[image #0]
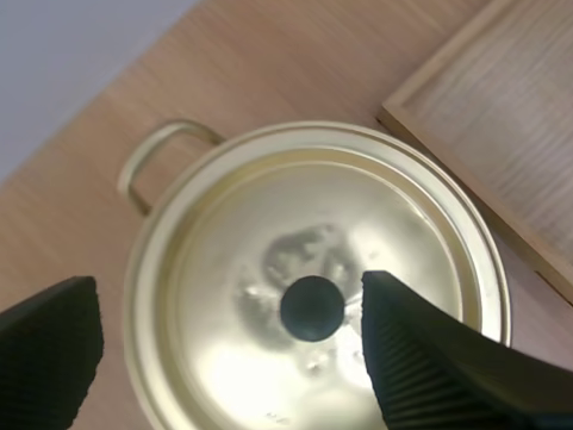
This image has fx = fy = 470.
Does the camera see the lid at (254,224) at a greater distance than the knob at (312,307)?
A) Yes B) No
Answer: A
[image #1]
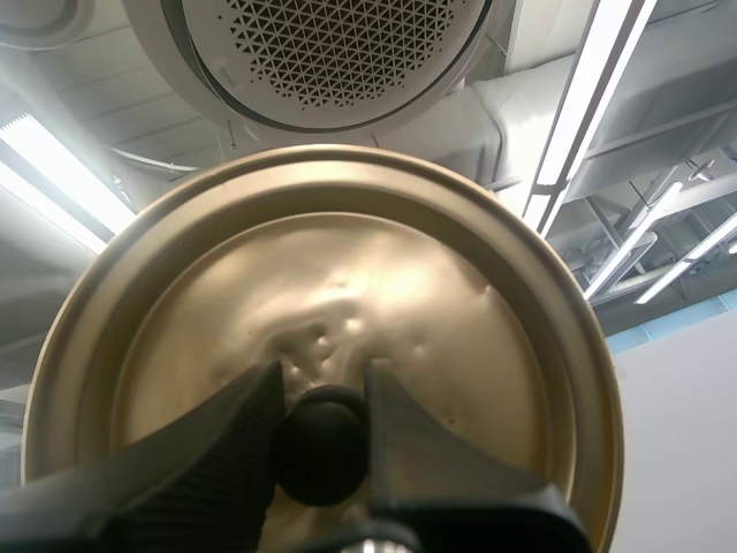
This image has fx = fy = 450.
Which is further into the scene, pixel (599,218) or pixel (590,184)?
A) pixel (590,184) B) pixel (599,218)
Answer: B
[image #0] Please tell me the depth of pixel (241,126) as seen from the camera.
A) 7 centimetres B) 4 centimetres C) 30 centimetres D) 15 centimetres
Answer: C
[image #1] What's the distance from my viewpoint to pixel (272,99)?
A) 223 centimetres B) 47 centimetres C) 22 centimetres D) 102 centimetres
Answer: D
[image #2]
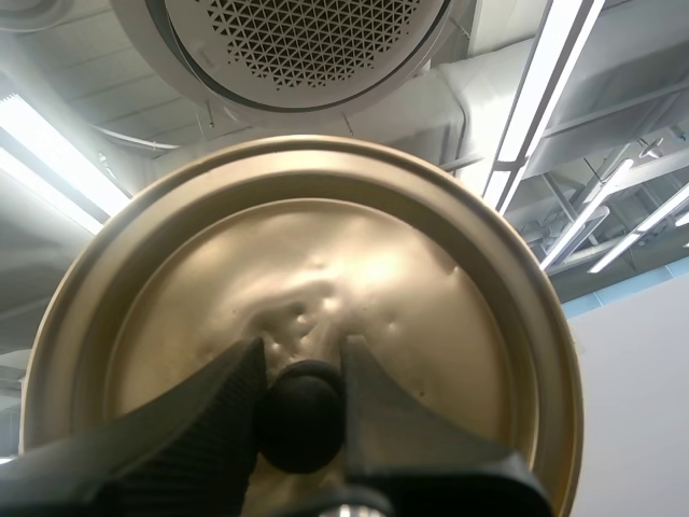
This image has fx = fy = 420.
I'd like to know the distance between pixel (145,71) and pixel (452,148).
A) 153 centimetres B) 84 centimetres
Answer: A
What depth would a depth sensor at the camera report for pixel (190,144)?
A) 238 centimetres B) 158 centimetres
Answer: A
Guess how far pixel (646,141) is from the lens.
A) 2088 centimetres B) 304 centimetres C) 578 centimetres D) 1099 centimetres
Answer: B
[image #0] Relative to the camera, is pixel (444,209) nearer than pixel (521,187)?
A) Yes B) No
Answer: A
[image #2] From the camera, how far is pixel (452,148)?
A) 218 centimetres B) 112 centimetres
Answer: A
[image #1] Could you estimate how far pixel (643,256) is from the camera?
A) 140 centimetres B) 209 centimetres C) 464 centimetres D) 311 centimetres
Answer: C
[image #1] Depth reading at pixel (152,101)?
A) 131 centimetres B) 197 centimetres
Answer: B
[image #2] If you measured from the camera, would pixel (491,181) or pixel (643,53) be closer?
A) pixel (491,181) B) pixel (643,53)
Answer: B
